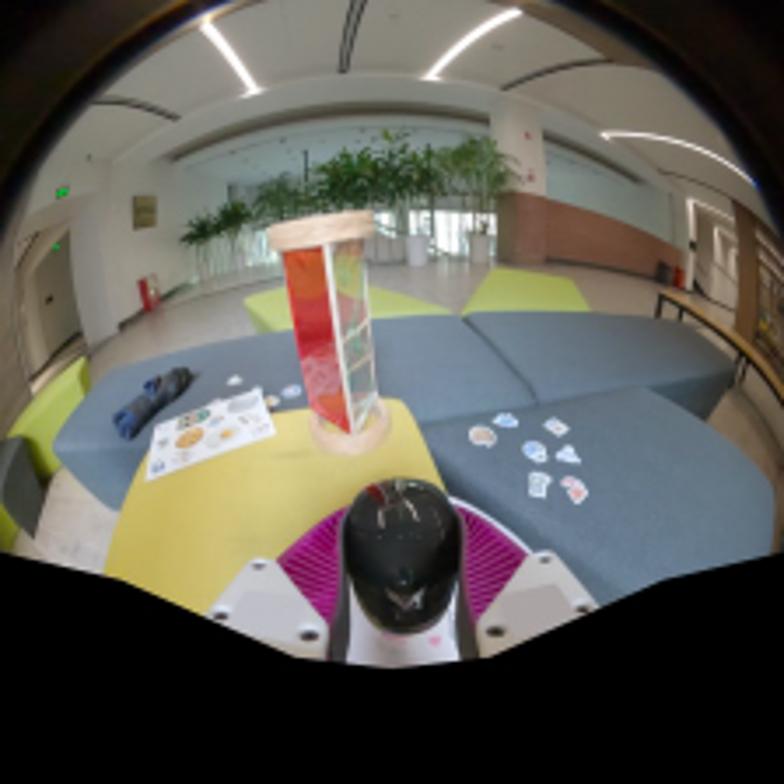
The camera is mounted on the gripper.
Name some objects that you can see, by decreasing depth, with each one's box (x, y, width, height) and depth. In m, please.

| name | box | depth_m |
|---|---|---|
| green potted plant | [182, 214, 35, 66] | 4.785 |
| red fire extinguisher | [136, 276, 25, 36] | 3.736 |
| green potted plant | [444, 136, 78, 126] | 3.335 |
| lime green bench | [462, 270, 130, 45] | 1.172 |
| lime green bench | [245, 287, 207, 45] | 1.054 |
| blue upholstered bench | [466, 312, 269, 108] | 0.666 |
| blue upholstered bench | [52, 315, 484, 193] | 0.643 |
| dark blue folded umbrella | [112, 368, 80, 73] | 0.539 |
| small paper sticker | [469, 427, 28, 21] | 0.439 |
| small paper sticker | [522, 441, 24, 21] | 0.400 |
| small paper sticker | [556, 444, 25, 22] | 0.386 |
| small paper sticker | [528, 472, 25, 25] | 0.349 |

